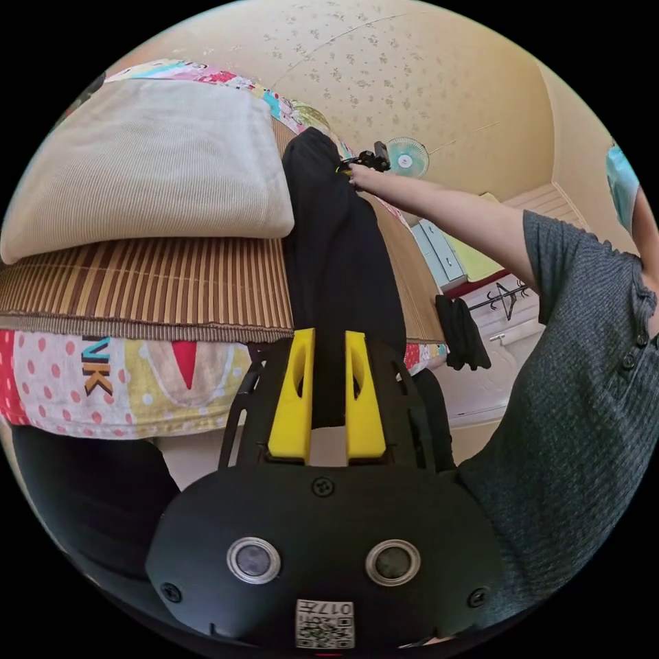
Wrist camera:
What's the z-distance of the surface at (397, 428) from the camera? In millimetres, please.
The camera sees the surface at (397, 428) at a depth of 68 mm.

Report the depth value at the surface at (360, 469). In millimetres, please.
The surface at (360, 469) lies at roughly 50 mm from the camera.

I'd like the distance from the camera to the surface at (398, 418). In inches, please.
Seen from the camera, the surface at (398, 418) lies at a depth of 2.8 in.

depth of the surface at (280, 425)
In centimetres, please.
In camera coordinates, the surface at (280, 425) has a depth of 6.8 cm.

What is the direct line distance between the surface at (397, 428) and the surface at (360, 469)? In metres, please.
The 3D distance between the surface at (397, 428) and the surface at (360, 469) comes to 0.025 m.

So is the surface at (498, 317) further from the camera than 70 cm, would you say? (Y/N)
Y

